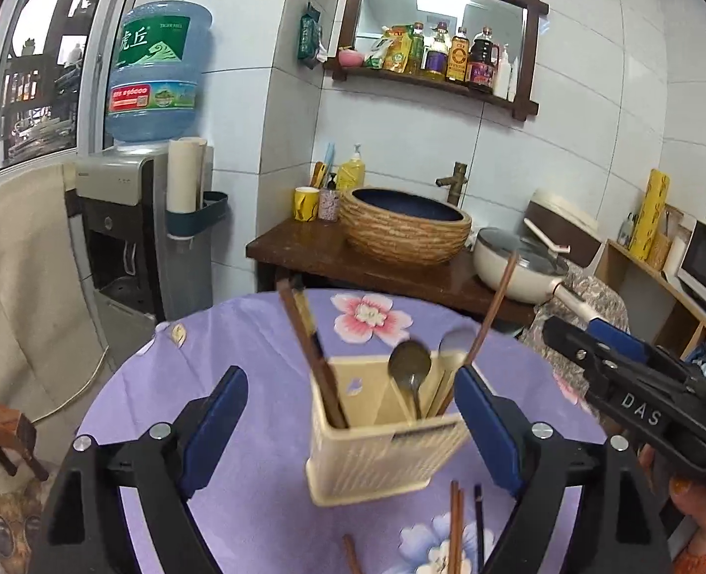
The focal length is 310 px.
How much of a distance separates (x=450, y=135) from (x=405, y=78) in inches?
10.15

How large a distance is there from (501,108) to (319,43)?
25.76 inches

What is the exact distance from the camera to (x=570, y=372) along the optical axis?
2.095 feet

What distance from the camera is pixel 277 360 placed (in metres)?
0.42

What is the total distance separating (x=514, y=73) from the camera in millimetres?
749

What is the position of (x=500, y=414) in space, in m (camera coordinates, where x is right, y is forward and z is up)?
(0.047, 0.082, -0.040)

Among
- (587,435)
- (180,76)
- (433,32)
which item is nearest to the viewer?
(587,435)

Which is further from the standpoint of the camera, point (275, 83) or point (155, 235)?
point (275, 83)

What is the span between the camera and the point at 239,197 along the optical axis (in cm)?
78.2

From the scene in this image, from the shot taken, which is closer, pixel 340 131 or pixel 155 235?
pixel 155 235

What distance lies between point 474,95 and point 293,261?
2.606ft

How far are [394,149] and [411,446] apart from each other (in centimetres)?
101.6

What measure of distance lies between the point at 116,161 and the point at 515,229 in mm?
1287

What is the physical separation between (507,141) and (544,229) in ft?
1.16

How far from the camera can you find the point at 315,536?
216 millimetres

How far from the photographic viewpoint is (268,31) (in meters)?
0.55

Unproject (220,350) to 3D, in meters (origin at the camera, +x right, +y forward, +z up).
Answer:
(-0.194, 0.411, -0.093)

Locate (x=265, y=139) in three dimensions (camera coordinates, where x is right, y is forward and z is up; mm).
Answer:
(-229, 715, 390)

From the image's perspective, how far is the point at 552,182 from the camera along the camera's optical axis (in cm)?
92.1

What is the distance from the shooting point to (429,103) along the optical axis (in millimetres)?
905

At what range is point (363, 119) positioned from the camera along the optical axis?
98.0 centimetres

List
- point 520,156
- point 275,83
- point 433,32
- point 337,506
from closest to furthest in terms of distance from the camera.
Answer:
1. point 337,506
2. point 275,83
3. point 433,32
4. point 520,156

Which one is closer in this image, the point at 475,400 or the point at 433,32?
the point at 475,400
